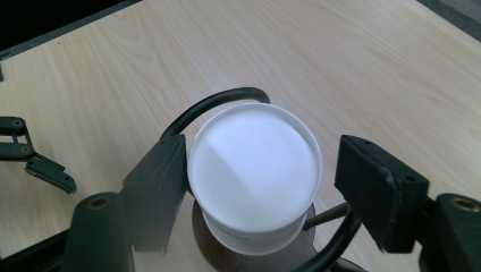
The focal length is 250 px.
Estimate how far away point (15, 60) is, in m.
0.323
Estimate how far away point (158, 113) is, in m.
0.277
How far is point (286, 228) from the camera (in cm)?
9.7
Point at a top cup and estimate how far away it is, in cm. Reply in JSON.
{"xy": [255, 170], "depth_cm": 10.4}
